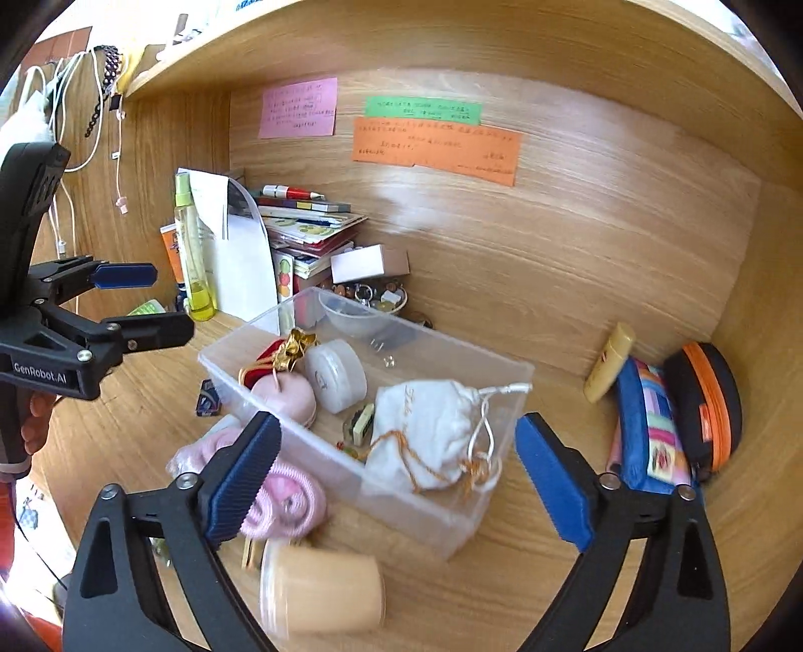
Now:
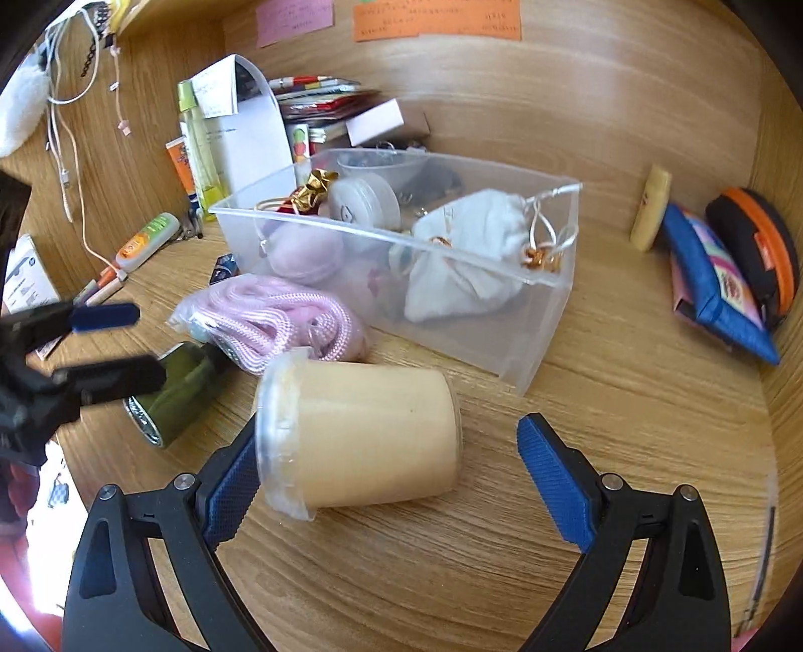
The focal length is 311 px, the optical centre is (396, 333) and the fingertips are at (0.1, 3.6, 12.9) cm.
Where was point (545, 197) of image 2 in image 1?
[496, 393]
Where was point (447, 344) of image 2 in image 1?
[390, 517]
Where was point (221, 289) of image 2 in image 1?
[212, 442]
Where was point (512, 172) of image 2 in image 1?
[473, 351]
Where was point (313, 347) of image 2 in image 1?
[290, 524]
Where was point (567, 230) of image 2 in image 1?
[504, 439]
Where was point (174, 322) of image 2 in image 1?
[173, 471]
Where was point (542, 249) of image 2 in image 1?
[477, 460]
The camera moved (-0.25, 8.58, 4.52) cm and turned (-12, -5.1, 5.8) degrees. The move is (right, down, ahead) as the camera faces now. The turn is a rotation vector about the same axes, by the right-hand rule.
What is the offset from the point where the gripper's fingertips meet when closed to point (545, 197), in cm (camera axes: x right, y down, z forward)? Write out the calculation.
Same point in image 1: (496, 393)
Lens distortion: too large to triangulate
Depth ≈ 17.9 cm
Right of the camera ≈ 10.1 cm
Down from the camera ≈ -9.2 cm
Offset = (right, down, depth) − fingertips = (10.1, -9.2, 17.9) − (0.1, 3.6, 12.9) = (10.0, -12.8, 5.0) cm
Between the fingers? no
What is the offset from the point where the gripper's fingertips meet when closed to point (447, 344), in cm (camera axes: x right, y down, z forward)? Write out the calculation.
Same point in image 1: (390, 517)
Lens distortion: too large to triangulate
Depth ≈ 17.6 cm
Right of the camera = (x − centre x) × depth / focal length = (447 − 396) × 17.6 / 311 = 2.9 cm
Down from the camera = (y − centre y) × depth / focal length = (344 − 333) × 17.6 / 311 = 0.6 cm
Offset = (right, down, depth) − fingertips = (2.9, 0.6, 17.6) − (0.1, 3.6, 12.9) = (2.8, -3.0, 4.7) cm
Between the fingers? no
